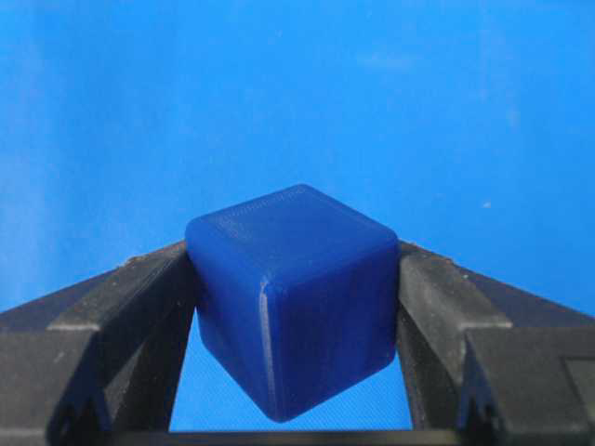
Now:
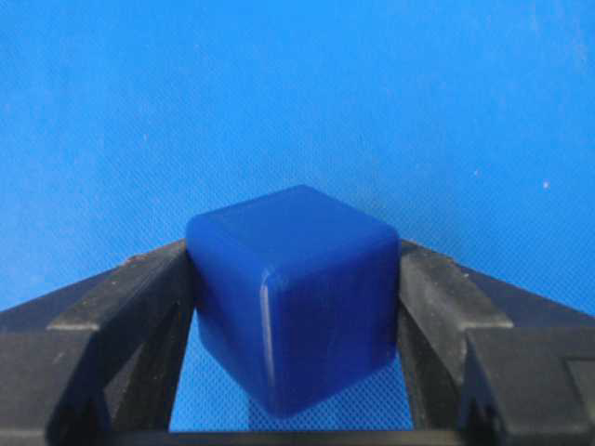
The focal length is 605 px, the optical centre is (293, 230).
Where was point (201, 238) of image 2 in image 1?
moved
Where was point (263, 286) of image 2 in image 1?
moved
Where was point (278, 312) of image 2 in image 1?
moved
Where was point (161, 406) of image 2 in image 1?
on the gripper
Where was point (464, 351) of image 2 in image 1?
on the gripper
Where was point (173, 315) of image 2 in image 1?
on the gripper
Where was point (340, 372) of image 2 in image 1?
moved
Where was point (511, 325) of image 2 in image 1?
on the gripper
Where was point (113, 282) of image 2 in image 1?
on the gripper
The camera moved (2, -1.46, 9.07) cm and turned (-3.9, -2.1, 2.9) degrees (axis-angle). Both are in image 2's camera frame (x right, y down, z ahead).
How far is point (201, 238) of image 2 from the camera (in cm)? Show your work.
In image 1: it moved, so can't triangulate
Depth ≈ 13.5 cm
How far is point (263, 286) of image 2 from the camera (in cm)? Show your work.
In image 1: it moved, so can't triangulate
Depth ≈ 11.6 cm
